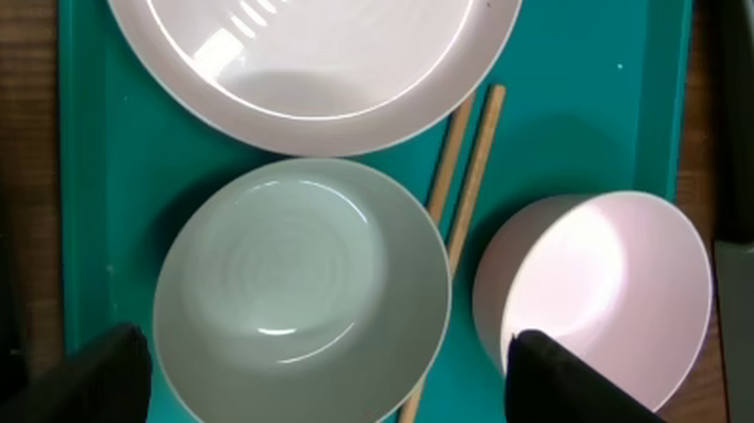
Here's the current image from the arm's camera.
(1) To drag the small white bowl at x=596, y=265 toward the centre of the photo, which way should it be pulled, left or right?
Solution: Left
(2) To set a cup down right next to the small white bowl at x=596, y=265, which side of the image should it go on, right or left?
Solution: Right
